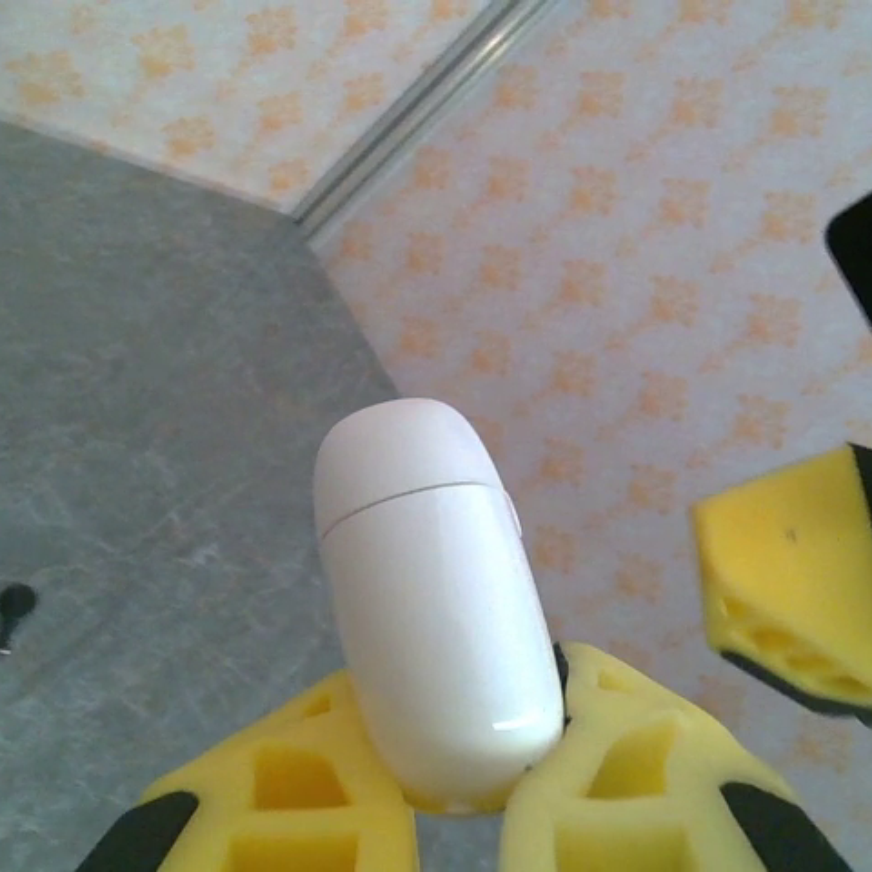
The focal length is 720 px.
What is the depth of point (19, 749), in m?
0.301
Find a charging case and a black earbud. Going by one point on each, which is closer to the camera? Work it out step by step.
Charging case: pixel (433, 609), depth ≈ 6.4 cm
Black earbud: pixel (11, 609), depth ≈ 32.5 cm
Depths: 6.4 < 32.5
Closer to the camera: charging case
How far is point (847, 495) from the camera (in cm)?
15.8
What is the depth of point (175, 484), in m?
0.456
